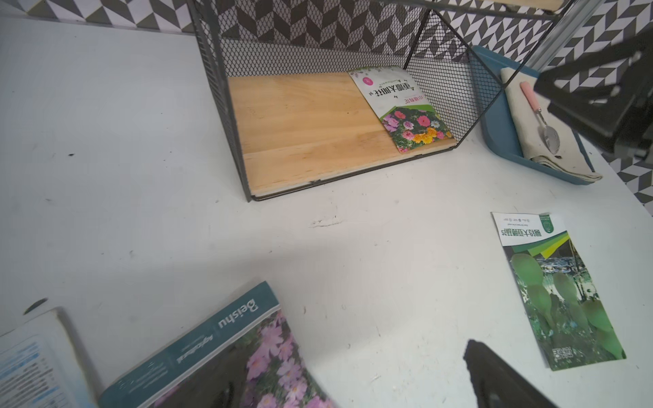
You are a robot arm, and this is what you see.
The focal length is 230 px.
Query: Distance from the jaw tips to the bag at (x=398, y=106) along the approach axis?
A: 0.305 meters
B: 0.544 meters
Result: A
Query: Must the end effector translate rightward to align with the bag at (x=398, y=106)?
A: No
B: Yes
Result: B
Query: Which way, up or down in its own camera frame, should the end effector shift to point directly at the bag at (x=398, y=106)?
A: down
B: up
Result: B
